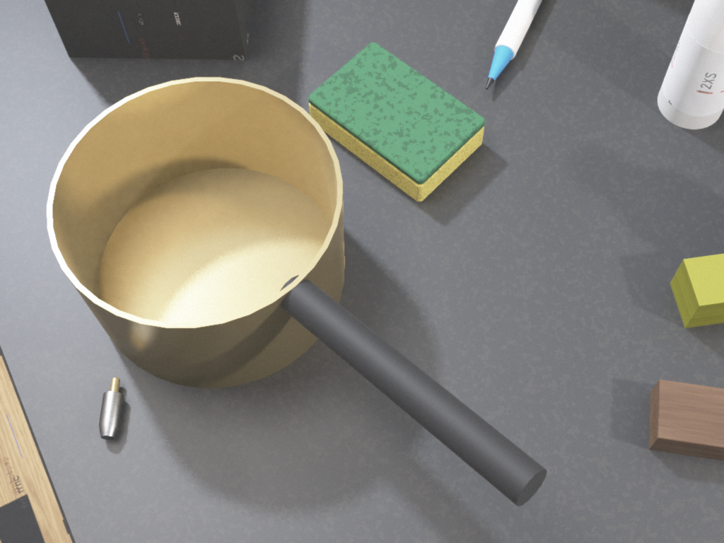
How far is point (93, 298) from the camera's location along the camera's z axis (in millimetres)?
528

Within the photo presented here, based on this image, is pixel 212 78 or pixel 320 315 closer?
pixel 320 315

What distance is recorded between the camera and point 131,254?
645 mm

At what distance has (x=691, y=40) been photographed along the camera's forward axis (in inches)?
24.62

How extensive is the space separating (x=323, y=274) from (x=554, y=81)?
263mm

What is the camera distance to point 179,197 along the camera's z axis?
66.5 centimetres

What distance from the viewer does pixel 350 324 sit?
0.509 meters

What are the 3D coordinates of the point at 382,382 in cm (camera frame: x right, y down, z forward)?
(1.0, 5.6, 49.1)

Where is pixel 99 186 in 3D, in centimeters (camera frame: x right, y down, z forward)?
(-16.7, -5.4, 61.7)

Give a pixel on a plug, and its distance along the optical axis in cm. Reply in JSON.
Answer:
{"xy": [111, 411], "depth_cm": 58.5}

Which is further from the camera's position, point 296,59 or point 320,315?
point 296,59

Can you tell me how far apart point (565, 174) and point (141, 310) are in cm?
30.1

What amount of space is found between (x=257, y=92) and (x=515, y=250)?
0.648 ft

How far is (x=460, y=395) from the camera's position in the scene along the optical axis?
59.7 cm

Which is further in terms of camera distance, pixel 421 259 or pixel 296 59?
pixel 296 59

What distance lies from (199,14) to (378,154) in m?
0.165

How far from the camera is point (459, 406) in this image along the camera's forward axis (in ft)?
1.553

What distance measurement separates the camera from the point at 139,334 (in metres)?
0.539
